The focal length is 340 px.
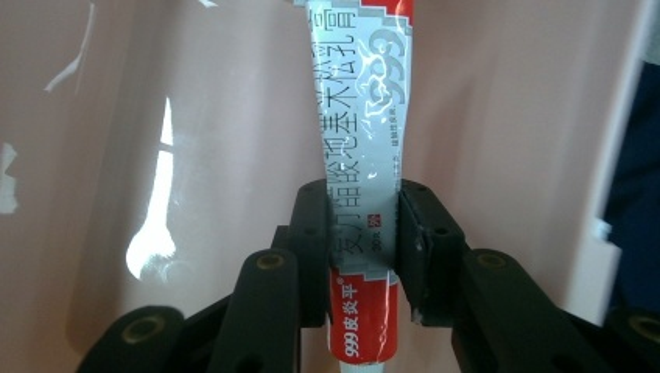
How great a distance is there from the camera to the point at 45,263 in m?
0.16

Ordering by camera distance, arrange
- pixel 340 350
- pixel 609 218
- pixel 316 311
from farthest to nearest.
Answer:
pixel 609 218, pixel 340 350, pixel 316 311

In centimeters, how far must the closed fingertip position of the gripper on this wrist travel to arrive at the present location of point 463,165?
4.6

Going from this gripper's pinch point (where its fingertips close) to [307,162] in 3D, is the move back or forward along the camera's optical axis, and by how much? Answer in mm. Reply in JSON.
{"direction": "forward", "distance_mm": 75}

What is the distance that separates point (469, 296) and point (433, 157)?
91 millimetres

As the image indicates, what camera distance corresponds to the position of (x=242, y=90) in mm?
178

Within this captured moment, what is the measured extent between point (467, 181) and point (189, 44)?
0.15 metres

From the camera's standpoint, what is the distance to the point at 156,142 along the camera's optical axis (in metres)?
0.17

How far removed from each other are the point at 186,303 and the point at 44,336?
6.6cm

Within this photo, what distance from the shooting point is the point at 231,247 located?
0.598ft

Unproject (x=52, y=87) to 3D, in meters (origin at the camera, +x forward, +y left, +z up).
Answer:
(0.156, 0.130, 0.046)

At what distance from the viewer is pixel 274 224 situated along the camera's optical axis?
7.36 inches

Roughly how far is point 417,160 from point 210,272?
123 mm

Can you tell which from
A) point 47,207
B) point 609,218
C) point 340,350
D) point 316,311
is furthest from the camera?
point 609,218

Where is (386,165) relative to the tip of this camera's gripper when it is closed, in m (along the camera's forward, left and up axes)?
(-0.020, -0.006, 0.013)

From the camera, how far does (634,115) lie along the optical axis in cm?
27.9

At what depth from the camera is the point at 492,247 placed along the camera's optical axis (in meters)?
0.10

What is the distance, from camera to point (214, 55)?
0.17 metres

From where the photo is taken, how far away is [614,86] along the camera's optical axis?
0.08 metres

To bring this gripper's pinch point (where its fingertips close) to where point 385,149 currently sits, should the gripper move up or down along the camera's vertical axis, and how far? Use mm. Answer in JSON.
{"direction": "up", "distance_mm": 17}

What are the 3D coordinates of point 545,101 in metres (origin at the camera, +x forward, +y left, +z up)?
(0.095, -0.061, 0.024)

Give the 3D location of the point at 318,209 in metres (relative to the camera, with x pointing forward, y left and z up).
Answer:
(0.088, 0.003, -0.006)

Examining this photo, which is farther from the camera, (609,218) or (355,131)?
(609,218)

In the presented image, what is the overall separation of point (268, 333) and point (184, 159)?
0.14 meters

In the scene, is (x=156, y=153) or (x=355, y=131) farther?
(x=156, y=153)

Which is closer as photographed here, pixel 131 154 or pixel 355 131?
pixel 355 131
